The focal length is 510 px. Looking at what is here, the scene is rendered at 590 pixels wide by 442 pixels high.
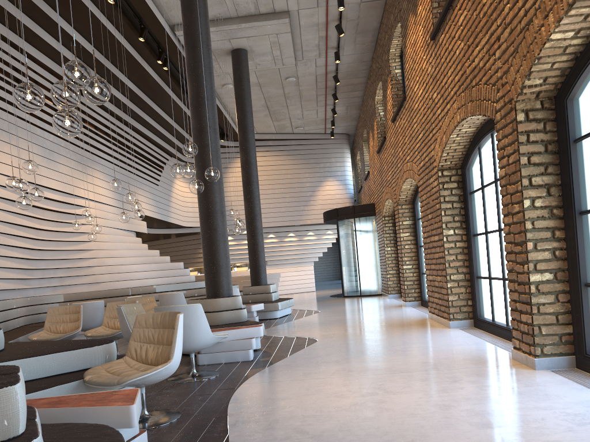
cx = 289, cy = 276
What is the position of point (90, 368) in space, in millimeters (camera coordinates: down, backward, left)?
(711, -3917, 1534)

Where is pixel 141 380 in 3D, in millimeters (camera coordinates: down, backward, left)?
(704, -3428, 996)

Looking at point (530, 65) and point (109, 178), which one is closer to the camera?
point (530, 65)

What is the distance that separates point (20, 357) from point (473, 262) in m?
5.51

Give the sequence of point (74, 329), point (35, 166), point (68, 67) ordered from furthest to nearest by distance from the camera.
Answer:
point (74, 329)
point (35, 166)
point (68, 67)

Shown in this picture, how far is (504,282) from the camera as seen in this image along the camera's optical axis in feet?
19.2

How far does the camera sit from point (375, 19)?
1076cm

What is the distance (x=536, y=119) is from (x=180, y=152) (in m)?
15.0

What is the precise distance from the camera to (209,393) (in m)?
4.40

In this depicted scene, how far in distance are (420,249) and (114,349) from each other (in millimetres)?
7799

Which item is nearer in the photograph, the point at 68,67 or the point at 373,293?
the point at 68,67

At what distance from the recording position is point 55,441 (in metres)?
2.20

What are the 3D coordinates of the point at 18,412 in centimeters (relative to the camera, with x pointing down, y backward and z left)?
(45, -167, 89)

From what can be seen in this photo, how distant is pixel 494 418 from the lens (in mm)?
3087

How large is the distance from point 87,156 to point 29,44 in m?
2.48

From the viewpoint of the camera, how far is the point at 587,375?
394 cm

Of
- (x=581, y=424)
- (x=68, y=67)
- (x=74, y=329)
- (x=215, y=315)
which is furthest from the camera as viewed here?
(x=74, y=329)

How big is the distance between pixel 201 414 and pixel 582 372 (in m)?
3.01

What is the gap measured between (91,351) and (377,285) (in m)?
12.0

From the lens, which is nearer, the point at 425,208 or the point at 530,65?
the point at 530,65

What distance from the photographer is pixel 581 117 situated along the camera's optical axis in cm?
389

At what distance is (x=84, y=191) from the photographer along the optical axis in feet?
35.1

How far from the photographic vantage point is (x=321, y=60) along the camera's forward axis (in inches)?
499
